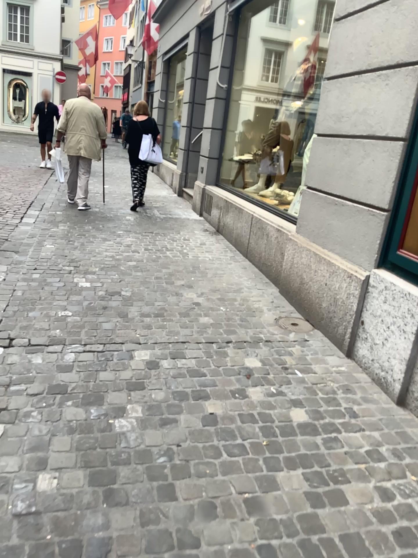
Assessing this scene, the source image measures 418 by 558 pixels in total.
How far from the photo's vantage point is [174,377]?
8.37 feet

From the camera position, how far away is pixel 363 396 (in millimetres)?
2531

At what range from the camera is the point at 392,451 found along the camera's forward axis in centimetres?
211

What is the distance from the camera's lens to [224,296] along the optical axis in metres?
3.84

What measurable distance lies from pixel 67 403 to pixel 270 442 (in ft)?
3.19

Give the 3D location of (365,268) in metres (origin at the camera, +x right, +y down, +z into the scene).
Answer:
(0.98, -0.03, 2.87)

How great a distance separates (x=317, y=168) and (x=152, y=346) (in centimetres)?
187

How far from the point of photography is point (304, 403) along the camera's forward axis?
95.0 inches

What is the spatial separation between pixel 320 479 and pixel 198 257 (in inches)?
124

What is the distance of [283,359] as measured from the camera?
2863 millimetres

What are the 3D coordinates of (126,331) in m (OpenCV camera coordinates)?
(-0.54, 0.38, 3.03)

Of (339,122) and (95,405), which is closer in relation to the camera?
(95,405)

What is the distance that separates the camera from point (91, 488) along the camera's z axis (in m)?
1.73

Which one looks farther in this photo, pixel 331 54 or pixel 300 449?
pixel 331 54

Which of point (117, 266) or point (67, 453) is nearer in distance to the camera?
point (67, 453)

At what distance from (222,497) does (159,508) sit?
0.80 ft

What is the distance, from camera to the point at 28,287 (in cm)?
355

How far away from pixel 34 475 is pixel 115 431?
0.39 metres

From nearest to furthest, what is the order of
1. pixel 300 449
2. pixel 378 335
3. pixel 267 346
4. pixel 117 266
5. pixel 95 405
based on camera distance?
1. pixel 300 449
2. pixel 95 405
3. pixel 378 335
4. pixel 267 346
5. pixel 117 266

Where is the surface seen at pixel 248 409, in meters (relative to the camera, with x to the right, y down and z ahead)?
(0.20, 0.69, 2.31)

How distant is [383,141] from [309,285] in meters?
1.19

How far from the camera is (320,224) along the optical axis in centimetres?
350

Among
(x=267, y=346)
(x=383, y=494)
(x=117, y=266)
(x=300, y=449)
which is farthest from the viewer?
(x=117, y=266)
